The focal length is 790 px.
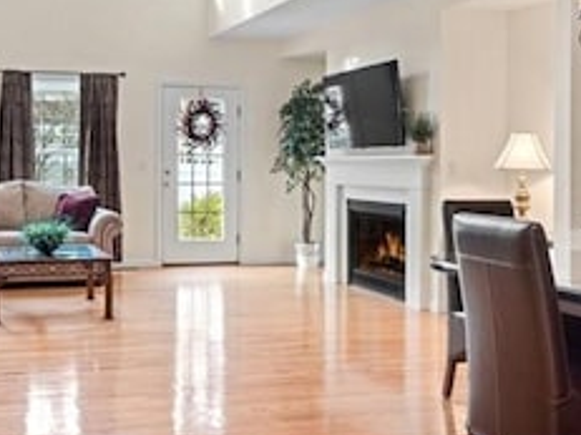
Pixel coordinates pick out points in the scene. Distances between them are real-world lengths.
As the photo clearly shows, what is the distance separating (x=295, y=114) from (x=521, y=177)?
2892 mm

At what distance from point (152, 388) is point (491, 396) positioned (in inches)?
70.5

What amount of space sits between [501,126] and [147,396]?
3800 mm

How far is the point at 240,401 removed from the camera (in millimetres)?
3935

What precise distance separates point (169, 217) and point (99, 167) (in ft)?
3.32

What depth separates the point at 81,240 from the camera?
7.07 metres

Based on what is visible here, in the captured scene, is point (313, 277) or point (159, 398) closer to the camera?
point (159, 398)

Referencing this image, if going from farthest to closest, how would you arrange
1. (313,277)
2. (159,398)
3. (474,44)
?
(313,277) → (474,44) → (159,398)

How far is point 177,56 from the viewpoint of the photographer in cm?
861

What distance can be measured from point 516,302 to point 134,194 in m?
6.26

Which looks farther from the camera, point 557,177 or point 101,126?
point 101,126

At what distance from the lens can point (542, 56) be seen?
21.1 ft

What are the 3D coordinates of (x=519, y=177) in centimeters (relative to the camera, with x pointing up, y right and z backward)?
(32, 164, -639)

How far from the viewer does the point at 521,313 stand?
274 cm

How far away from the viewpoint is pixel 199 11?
868 cm

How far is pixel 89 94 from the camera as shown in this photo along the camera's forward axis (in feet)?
26.8

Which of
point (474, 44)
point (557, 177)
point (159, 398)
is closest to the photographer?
point (159, 398)

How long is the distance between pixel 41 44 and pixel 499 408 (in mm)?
6523

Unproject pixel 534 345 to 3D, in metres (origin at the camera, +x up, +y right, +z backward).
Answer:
(-0.39, 0.73, -2.72)

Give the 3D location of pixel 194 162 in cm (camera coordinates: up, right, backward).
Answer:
(63, -110, -888)

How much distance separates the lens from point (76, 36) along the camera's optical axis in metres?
8.12

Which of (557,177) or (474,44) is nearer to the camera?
(557,177)

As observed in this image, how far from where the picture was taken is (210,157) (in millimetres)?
8949
